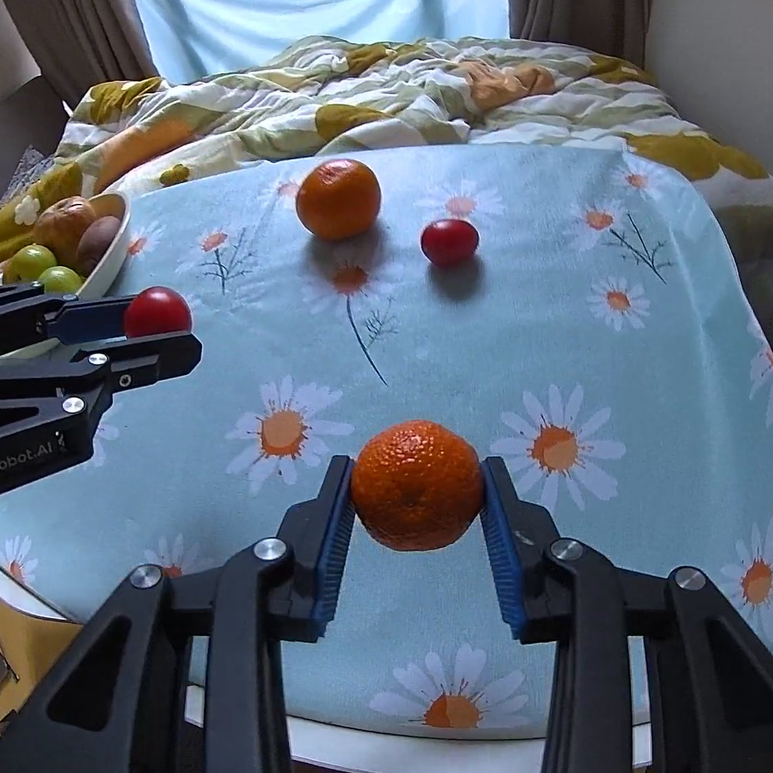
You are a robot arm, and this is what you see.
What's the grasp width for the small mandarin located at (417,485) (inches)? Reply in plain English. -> The estimated width of the small mandarin located at (417,485) is 1.3 in.
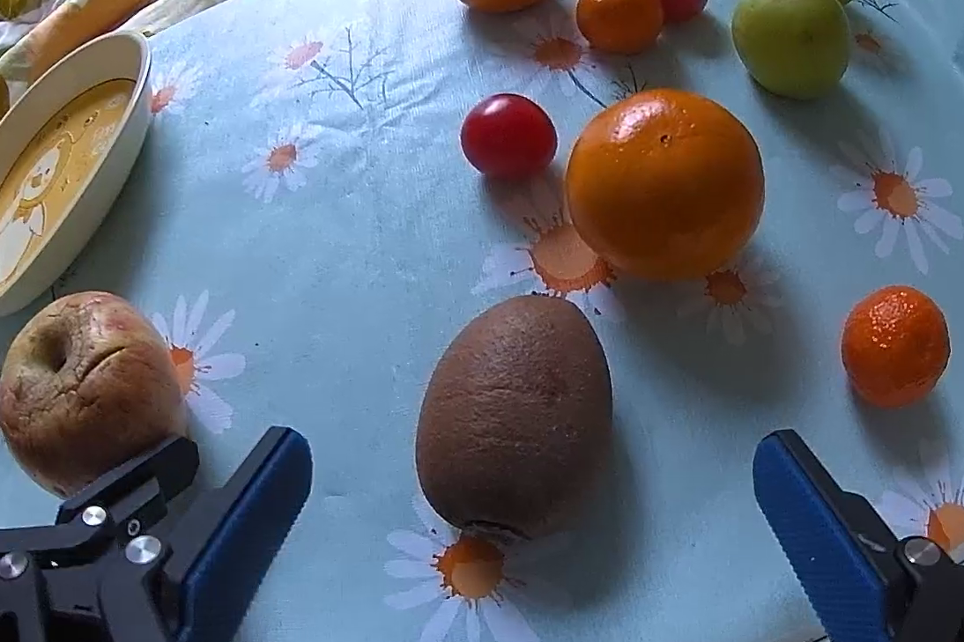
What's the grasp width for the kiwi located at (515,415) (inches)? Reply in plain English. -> The estimated width of the kiwi located at (515,415) is 1.9 in.
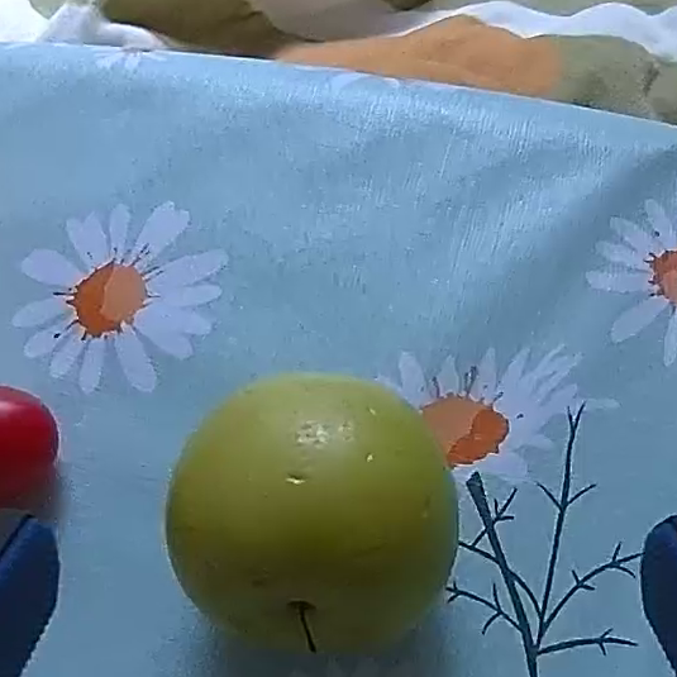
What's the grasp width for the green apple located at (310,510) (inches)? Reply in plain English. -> The estimated width of the green apple located at (310,510) is 2.0 in.
